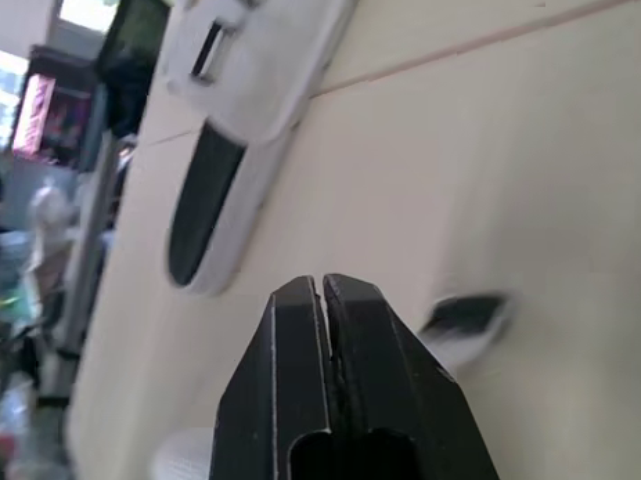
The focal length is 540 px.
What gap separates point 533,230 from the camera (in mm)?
153

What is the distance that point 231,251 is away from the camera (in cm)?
31.0

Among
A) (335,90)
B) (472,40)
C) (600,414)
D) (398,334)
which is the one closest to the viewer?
(398,334)

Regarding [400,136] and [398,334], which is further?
[400,136]

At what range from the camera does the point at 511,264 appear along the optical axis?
6.14 inches

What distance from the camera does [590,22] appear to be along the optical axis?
158 millimetres

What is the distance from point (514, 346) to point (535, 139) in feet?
0.200

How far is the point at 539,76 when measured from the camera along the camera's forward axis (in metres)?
0.168

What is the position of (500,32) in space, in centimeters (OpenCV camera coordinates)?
(6.1, -7.0, 18.7)

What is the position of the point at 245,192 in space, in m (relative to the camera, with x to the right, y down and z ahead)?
(-0.041, -0.025, 0.294)

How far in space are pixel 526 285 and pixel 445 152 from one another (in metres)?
0.063

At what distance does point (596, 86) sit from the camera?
15.0cm

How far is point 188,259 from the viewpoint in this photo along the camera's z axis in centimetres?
32.5

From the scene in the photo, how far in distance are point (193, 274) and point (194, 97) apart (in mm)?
105

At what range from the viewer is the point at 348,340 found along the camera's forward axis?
0.237ft

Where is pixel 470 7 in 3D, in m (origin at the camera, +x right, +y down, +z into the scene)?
(0.055, -0.086, 0.205)

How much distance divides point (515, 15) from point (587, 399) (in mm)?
124

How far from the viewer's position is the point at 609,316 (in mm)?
129

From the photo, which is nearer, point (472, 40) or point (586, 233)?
point (586, 233)

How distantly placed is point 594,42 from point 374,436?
0.140 m

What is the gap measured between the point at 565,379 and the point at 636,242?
3.6cm

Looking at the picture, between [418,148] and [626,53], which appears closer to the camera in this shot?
[626,53]

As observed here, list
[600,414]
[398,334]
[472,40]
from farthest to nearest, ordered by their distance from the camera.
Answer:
1. [472,40]
2. [600,414]
3. [398,334]
